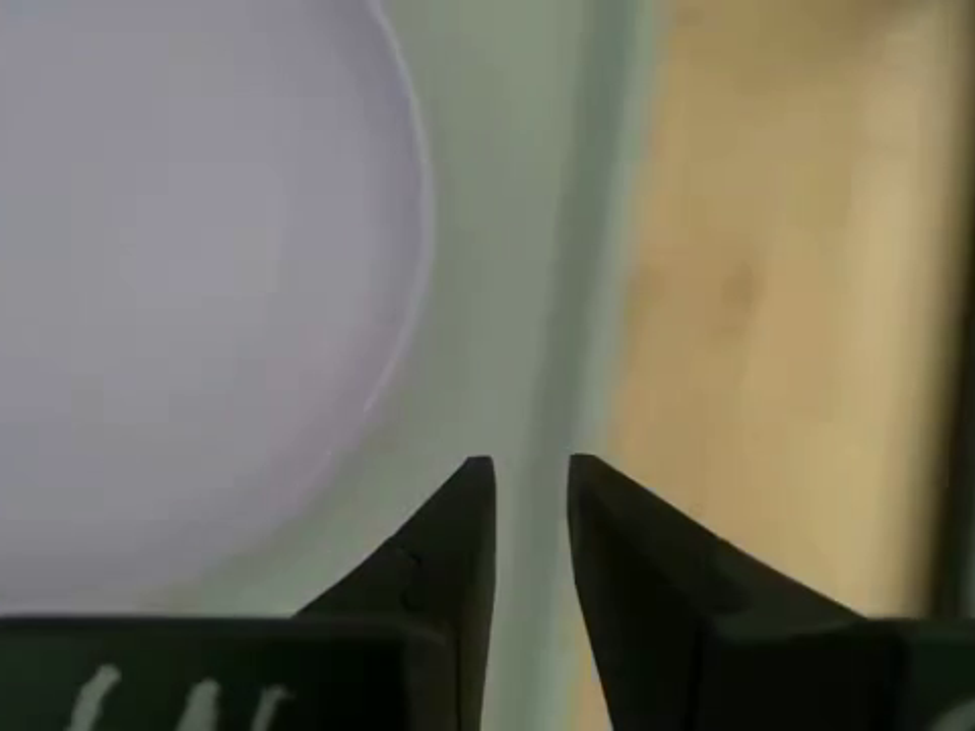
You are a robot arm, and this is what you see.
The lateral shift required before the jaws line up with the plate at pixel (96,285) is 13.6 cm left.
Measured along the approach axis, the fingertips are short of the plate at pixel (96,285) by 12.3 cm.
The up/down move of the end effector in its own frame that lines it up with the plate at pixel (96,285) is 0.5 cm up.
